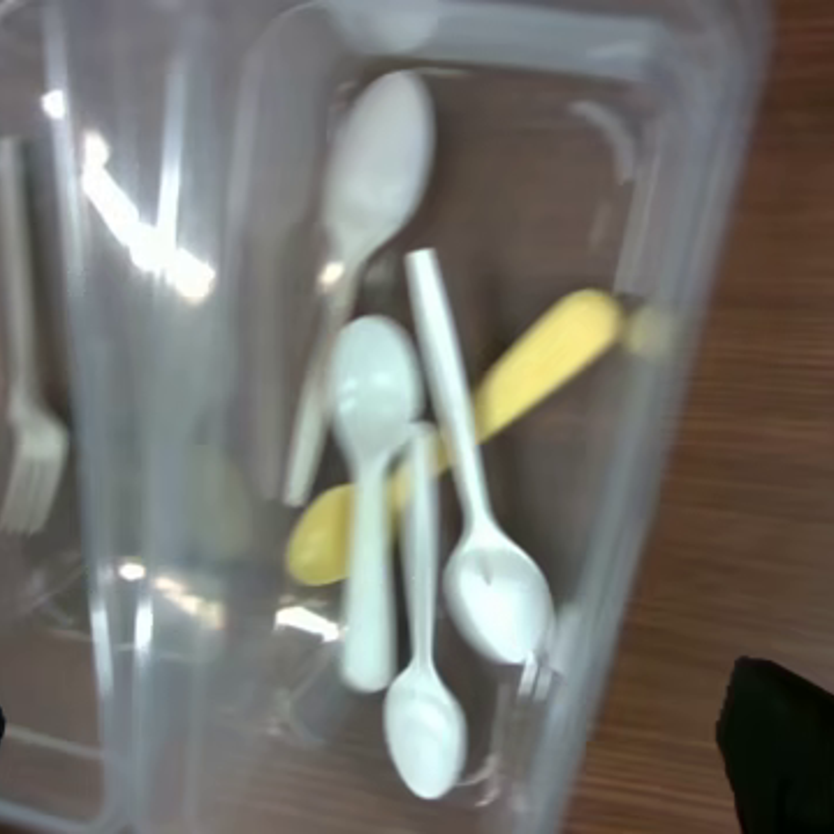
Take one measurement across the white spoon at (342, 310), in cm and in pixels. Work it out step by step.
True size ≈ 17.2 cm
Edges: (294, 506), (402, 72)
Size in pixels = √((402 − 294)² + (506 − 72)²) = 447 px
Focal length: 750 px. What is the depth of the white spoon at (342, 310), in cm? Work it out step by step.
Distance = focal length × true size / size in pixels = 750 × 17.2 / 447 = 28.9 cm
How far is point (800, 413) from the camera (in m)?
0.254
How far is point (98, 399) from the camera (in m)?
0.334
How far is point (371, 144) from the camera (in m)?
0.265
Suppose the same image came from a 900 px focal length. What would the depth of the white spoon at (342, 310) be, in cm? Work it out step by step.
Distance = focal length × true size / size in pixels = 900 × 17.2 / 447 = 34.6 cm
